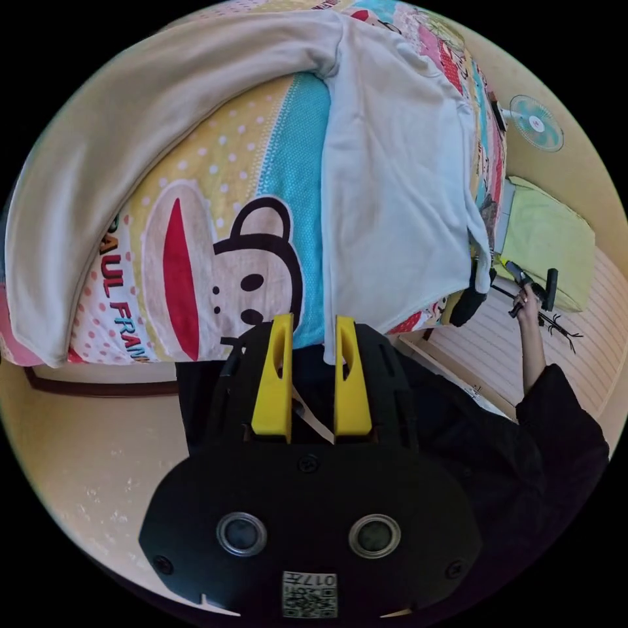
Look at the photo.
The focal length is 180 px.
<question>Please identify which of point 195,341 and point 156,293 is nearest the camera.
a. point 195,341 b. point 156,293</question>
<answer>b.</answer>
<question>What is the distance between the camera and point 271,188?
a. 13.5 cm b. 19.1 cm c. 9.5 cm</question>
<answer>a.</answer>
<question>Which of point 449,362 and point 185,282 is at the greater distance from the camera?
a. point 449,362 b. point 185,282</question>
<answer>a.</answer>
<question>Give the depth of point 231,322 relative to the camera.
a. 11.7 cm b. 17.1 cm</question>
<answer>b.</answer>
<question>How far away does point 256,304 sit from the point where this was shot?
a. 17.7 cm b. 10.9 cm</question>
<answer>a.</answer>
